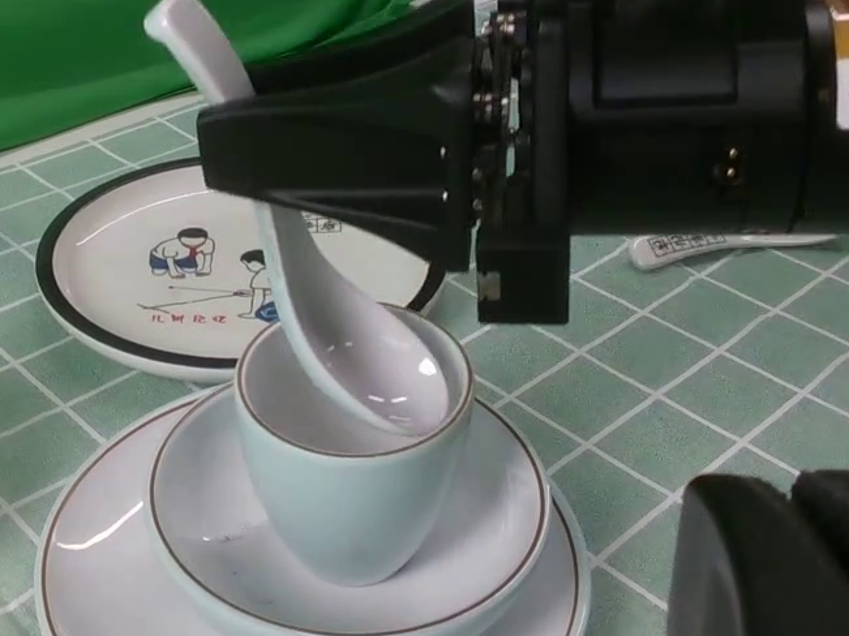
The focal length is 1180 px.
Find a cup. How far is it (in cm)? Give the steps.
Pixel: (350, 478)
Endpoints: (246, 465), (466, 432)
Span in the image = √((466 - 246)² + (465 - 432)²) = 222 px
Actual span ≈ 6.7 cm
Depth = focal length · actual span / span in the image = 1180 · 6.7 / 222 = 35.6 cm
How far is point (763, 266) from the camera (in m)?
0.592
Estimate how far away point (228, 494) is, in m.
0.416
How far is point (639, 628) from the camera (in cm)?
39.5
